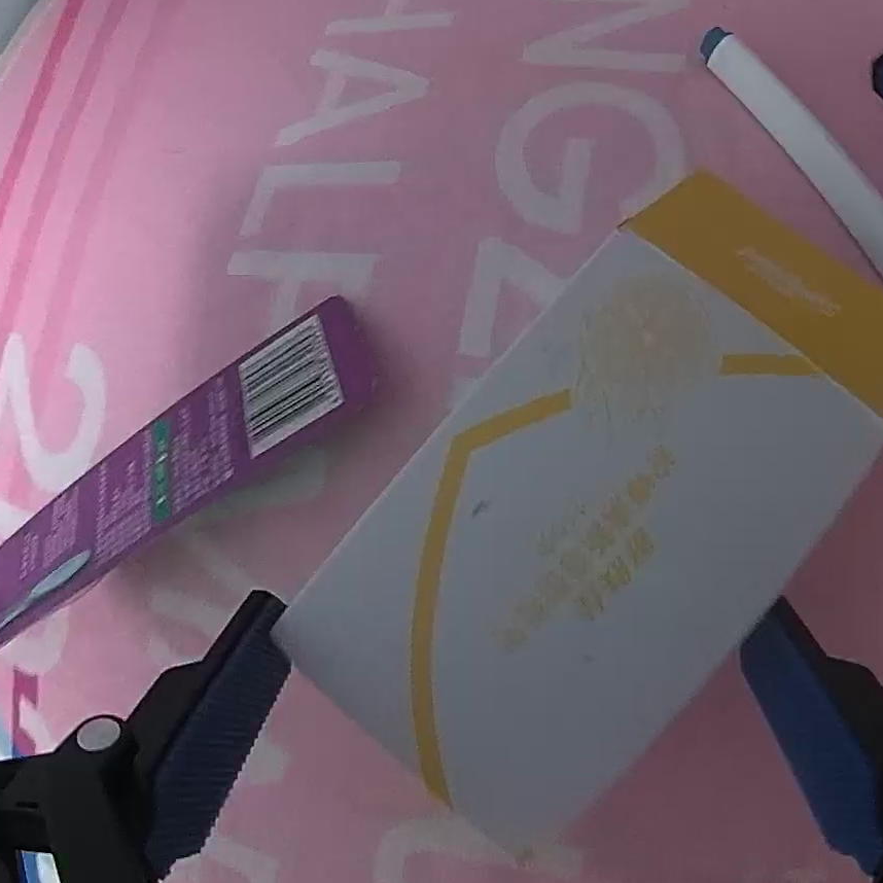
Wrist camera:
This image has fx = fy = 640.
the box aperture needed: 2.3 inches
range to the purple pack: 5.3 inches
farther one between the box and the pink mat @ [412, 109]: the pink mat
